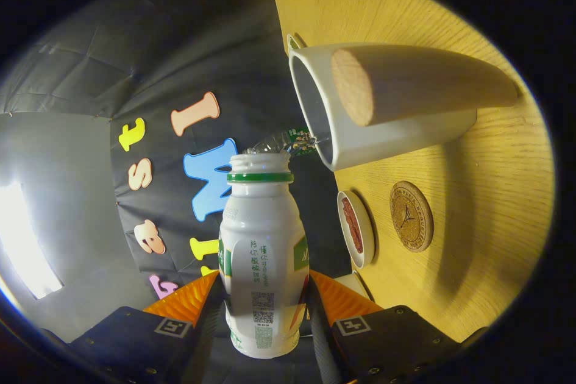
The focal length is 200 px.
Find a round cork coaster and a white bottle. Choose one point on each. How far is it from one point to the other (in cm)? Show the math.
Round cork coaster: at (411, 216), depth: about 18.3 cm
White bottle: at (263, 253), depth: about 9.5 cm
Gap across the image: about 16.5 cm
Depth gap = 18.3 - 9.5 = 8.8 cm
Distance = sqrt(gap across the image^2 + depth gap^2) = sqrt(16.5^2 + 8.8^2) = 18.7 cm
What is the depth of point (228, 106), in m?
0.775
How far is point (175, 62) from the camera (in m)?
0.750
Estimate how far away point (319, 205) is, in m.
0.735
